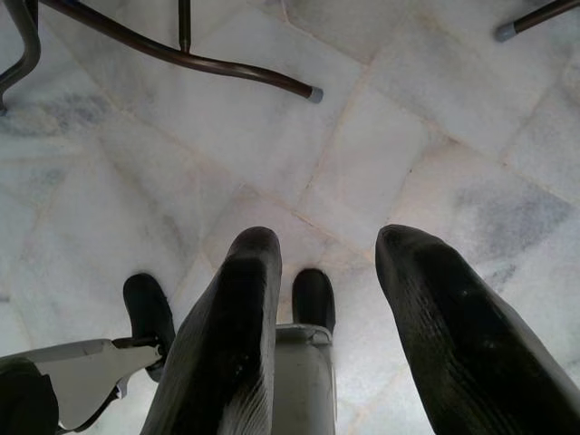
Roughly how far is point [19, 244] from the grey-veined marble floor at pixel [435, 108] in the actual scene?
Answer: Approximately 82.8 cm
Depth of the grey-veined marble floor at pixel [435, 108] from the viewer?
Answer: Approximately 64.6 cm
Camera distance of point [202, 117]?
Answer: Approximately 68.6 cm
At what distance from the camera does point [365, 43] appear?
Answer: Approximately 66.3 cm
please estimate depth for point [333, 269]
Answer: Approximately 64.6 cm
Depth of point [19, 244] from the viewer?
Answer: Approximately 71.0 cm
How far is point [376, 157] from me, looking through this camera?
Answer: Approximately 65.0 cm
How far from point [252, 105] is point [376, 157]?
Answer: Approximately 24.7 cm
